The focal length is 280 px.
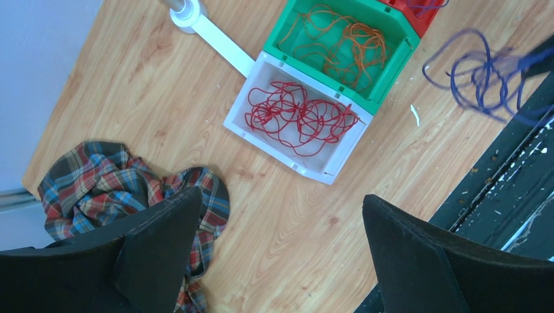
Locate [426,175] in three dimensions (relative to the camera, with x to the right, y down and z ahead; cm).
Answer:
(22.1, 2.5, 42.8)

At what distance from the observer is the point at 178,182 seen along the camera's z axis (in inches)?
19.35

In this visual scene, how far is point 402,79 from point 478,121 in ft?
0.406

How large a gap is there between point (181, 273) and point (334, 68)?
0.392 metres

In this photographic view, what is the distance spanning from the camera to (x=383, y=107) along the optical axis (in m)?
0.435

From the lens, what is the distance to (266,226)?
1.621 ft

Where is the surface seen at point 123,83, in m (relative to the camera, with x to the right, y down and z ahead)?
(-0.306, -0.147, 0.538)

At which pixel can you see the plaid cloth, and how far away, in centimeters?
(111, 182), 49.1 centimeters

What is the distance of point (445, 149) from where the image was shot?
419mm

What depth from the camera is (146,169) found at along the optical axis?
521mm

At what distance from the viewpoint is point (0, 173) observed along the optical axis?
57.2 centimetres

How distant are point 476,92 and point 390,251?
405 millimetres

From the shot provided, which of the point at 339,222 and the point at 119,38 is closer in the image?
the point at 339,222

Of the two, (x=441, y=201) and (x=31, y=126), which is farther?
(x=31, y=126)

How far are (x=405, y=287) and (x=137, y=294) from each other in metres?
0.086

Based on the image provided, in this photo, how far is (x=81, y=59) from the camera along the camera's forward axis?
1.823 feet

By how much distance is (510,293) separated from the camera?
0.053 m

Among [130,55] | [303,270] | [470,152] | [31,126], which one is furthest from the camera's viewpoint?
[31,126]
